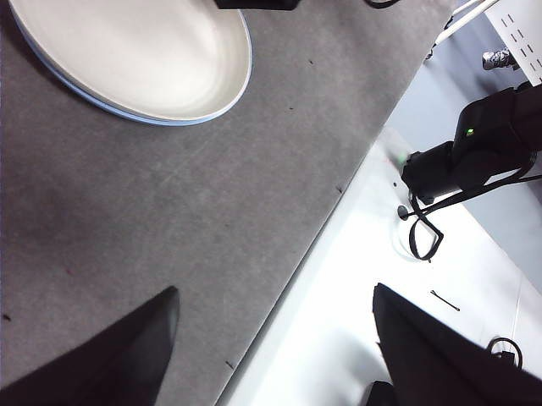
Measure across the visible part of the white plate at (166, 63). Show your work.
True size ≈ 17.8 cm
Opposite edges: (44, 62), (251, 62)
Size in the image = 251 − 44 = 207 px
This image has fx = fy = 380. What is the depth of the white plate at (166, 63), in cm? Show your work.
Distance = focal length × true size / size in the image = 380 × 17.8 / 207 = 32.7 cm
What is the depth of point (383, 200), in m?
0.478
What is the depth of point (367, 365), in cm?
39.1
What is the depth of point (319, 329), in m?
0.371
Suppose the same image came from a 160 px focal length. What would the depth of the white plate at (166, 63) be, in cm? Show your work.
Distance = focal length × true size / size in the image = 160 × 17.8 / 207 = 13.8 cm
